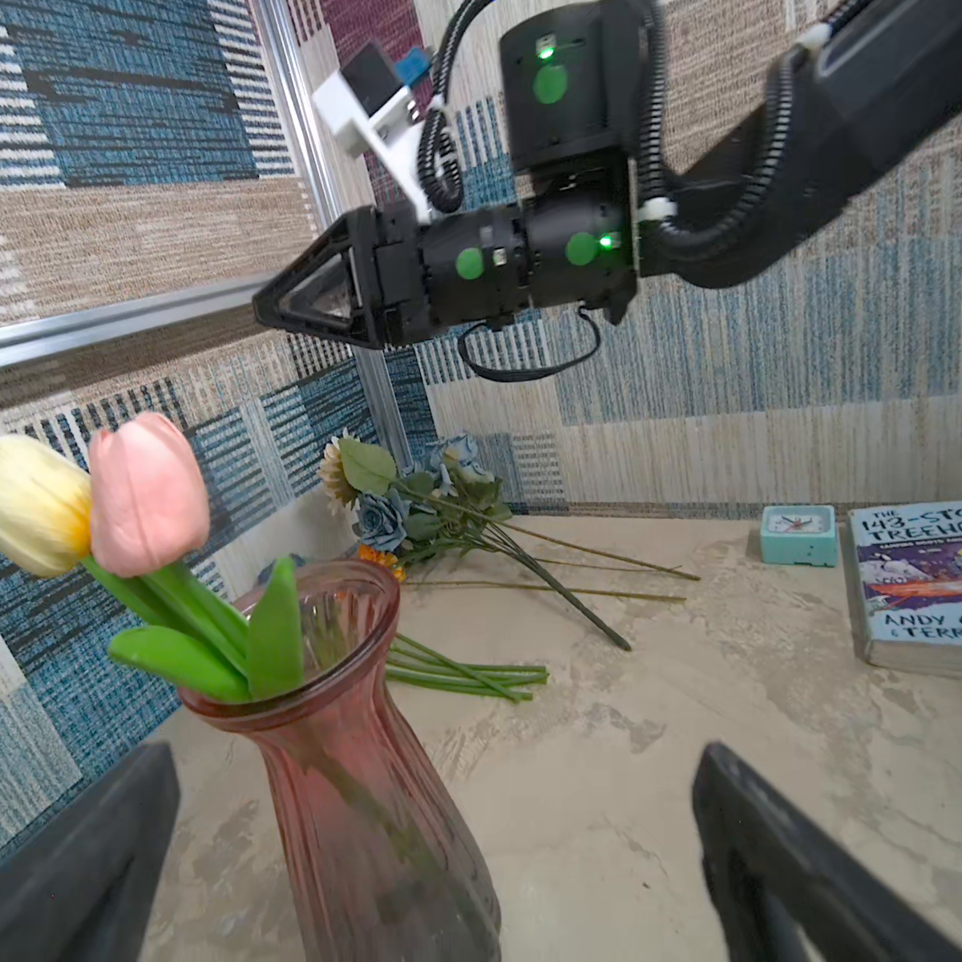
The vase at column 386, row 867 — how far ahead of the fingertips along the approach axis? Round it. 8 cm
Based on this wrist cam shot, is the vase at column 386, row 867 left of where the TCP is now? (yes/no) yes
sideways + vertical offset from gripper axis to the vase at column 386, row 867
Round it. 2 cm left, then 17 cm down
